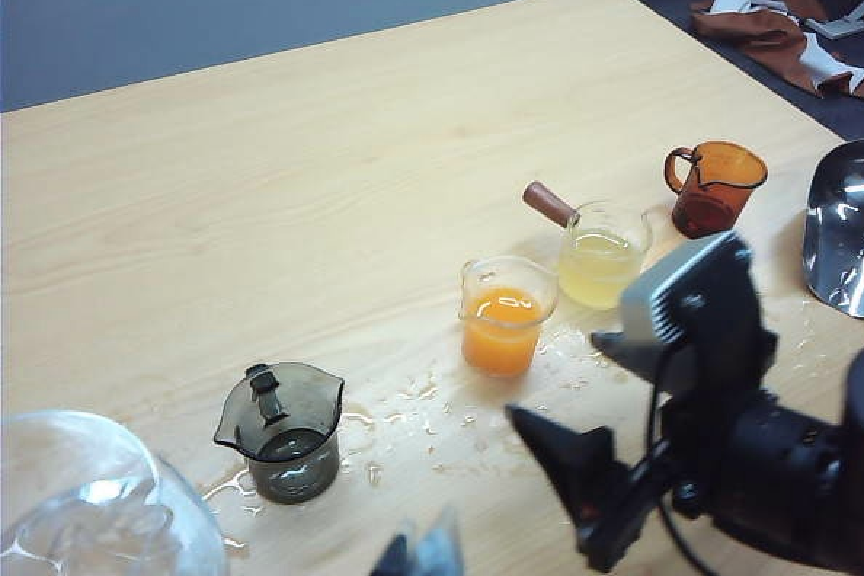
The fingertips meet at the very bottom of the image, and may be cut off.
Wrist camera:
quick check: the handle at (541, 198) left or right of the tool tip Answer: The handle at (541, 198)? right.
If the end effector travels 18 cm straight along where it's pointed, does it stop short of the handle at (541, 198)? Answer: yes
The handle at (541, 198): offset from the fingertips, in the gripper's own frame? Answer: You'd move 5.4 cm to the right, 9.6 cm down and 40.8 cm forward.
